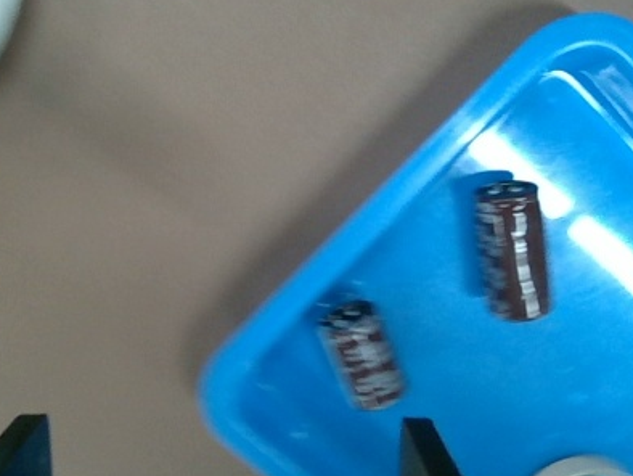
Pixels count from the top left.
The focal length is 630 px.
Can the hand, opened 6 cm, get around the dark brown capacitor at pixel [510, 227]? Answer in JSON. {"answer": true}
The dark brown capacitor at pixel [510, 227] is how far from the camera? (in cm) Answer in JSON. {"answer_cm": 27.6}
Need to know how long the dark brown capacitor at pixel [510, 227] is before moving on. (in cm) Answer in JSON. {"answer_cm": 6.4}
